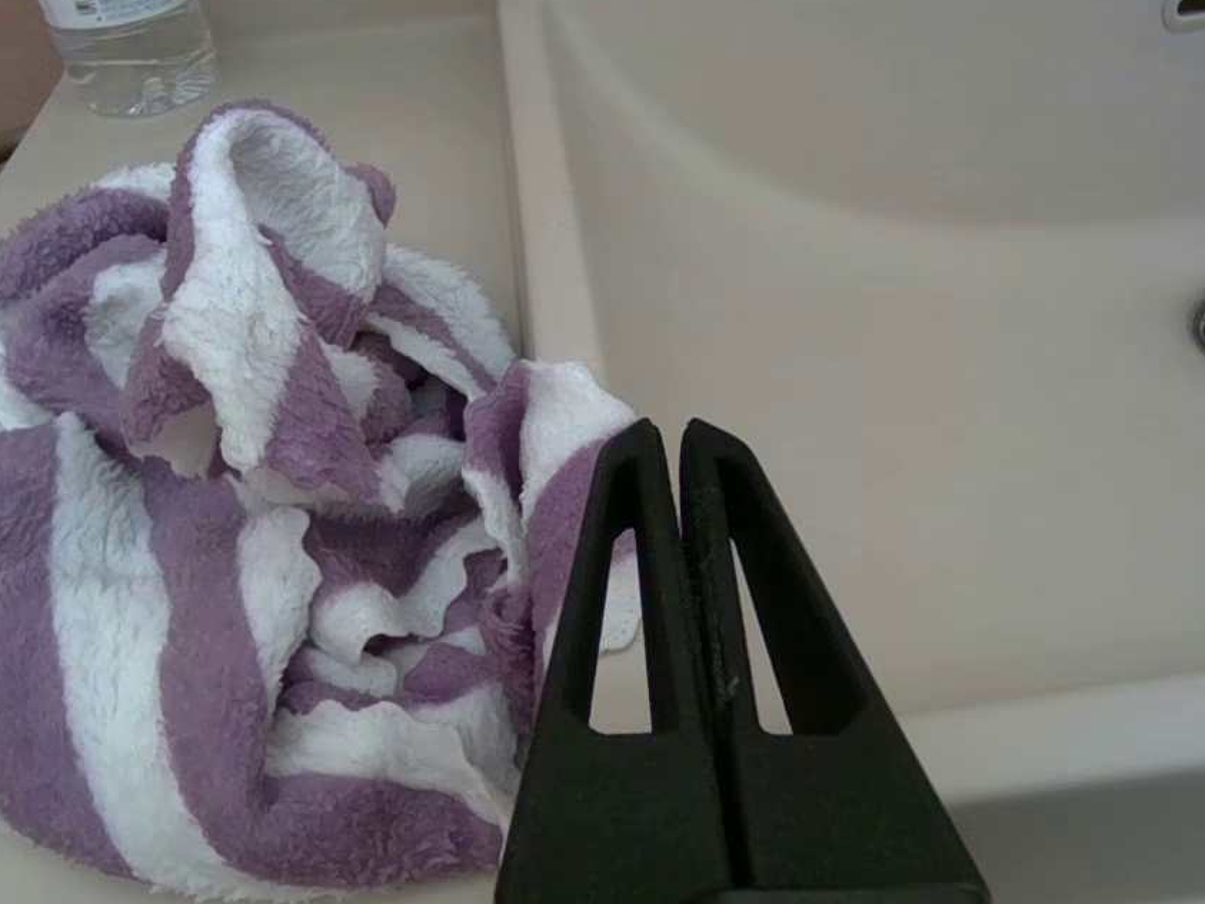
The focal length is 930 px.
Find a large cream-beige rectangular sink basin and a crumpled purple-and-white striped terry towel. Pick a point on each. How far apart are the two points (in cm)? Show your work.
Large cream-beige rectangular sink basin: pixel (958, 438), depth ≈ 32.6 cm
Crumpled purple-and-white striped terry towel: pixel (216, 539), depth ≈ 20.0 cm
Difference across the image ≈ 21.2 cm
Depth difference = 32.6 − 20.0 = 12.6 cm
Distance = √(difference across the image² + depth difference²) = √(21.2² + 12.6²) = 24.7 cm
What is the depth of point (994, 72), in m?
0.38
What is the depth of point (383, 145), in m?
0.39
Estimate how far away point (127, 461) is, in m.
0.23
